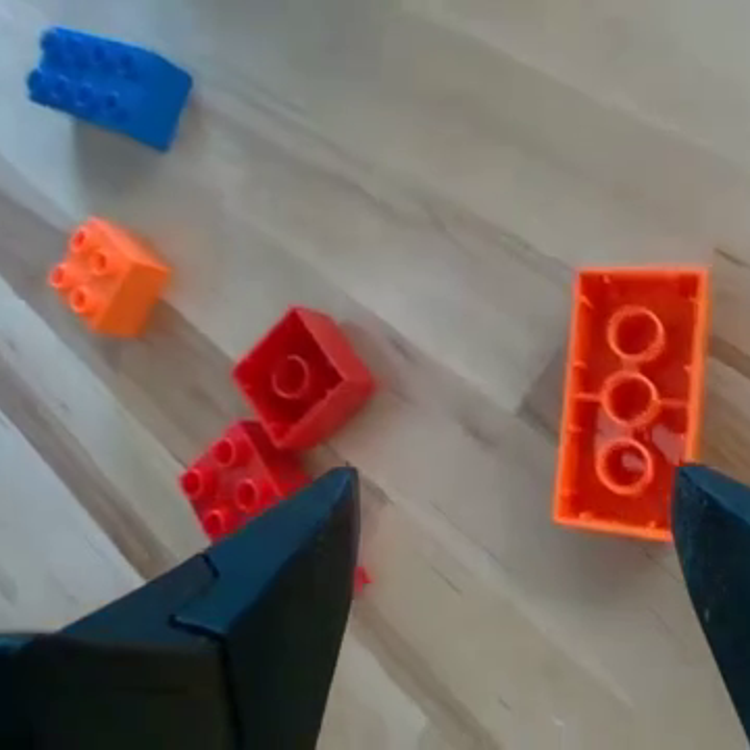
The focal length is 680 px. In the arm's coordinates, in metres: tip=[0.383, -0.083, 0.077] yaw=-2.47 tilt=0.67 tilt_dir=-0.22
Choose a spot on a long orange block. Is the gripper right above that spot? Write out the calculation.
Long orange block: pixel (632, 403)
Where the gripper would land: (617, 489)
Gap right in the image ≈ 0.003 m
Gap up in the image ≈ 0.022 m
Image right, in the arm's axes = (cos(yaw), sin(yaw)) = (cos(-2.47), sin(-2.47)) = (-0.783, -0.622)
Image up, in the arm's axes = (-sin(yaw), cos(yaw)) = (0.622, -0.783)
Move = gap right × image right + gap up × image up = 0.003 × (-0.783, -0.622) + 0.022 × (0.622, -0.783) = (0.011, -0.019) m
Goal = tip + move = (0.383, -0.083) + (0.011, -0.019) = (0.394, -0.102) m
Distance to move = √(0.011² + (-0.019)²) = 0.022 m
Lined up (within 0.02 m)? 0.022 ≥ 0.02, so no
